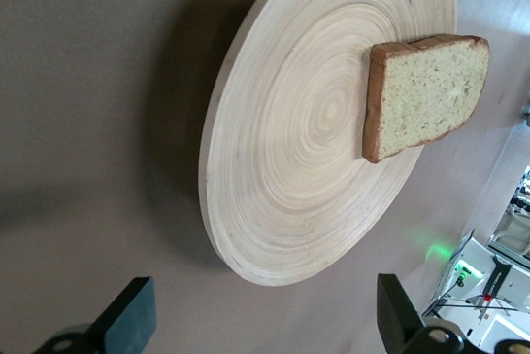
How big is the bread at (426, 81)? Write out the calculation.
Real size: about 10.9 cm
Edge pixels: (421, 144), (431, 36)
Apparent size = sqrt((431 - 421)^2 + (144 - 36)^2) = 108 px
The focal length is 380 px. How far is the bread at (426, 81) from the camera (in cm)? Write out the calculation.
Depth = focal length * real size / apparent size = 380 * 10.9 / 108 = 38.4 cm
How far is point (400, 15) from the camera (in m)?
0.322
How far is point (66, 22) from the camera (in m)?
0.164
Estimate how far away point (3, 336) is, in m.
0.202
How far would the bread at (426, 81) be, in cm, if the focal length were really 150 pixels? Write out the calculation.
Depth = focal length * real size / apparent size = 150 * 10.9 / 108 = 15.1 cm
